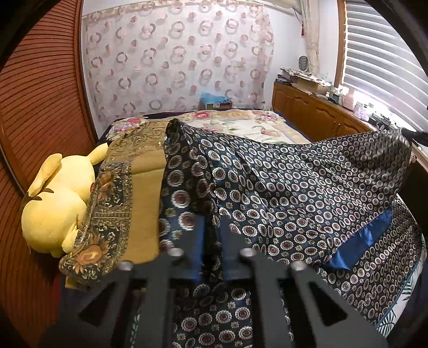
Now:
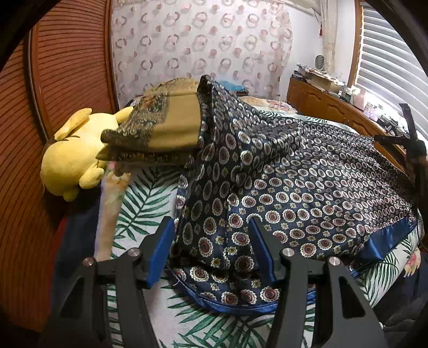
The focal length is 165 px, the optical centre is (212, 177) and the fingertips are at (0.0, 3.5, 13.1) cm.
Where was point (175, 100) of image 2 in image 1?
[138, 182]
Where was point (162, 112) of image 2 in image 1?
[125, 207]
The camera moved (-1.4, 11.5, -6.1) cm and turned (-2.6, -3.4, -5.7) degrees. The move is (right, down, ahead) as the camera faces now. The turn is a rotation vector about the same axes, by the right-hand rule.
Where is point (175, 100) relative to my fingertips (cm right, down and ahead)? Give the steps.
Same point in image 1: (138, 182)
Lens distortion: too large to triangulate
Depth ≈ 24.1 cm
Right of the camera ≈ -6.0 cm
Down from the camera ≈ -12.4 cm
Offset = (right, down, depth) - fingertips = (-6.0, -12.4, 24.1) - (0.0, 3.5, 13.1) = (-6.0, -15.9, 11.0) cm
Between the fingers? no
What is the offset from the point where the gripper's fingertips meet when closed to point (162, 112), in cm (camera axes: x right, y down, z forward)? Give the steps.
Same point in image 1: (125, 207)
Lens distortion: too large to triangulate
Depth ≈ 22.0 cm
Right of the camera ≈ -7.3 cm
Down from the camera ≈ -9.5 cm
Offset = (right, down, depth) - fingertips = (-7.3, -9.5, 22.0) - (0.0, 3.5, 13.1) = (-7.3, -13.0, 8.9) cm
Between the fingers? no
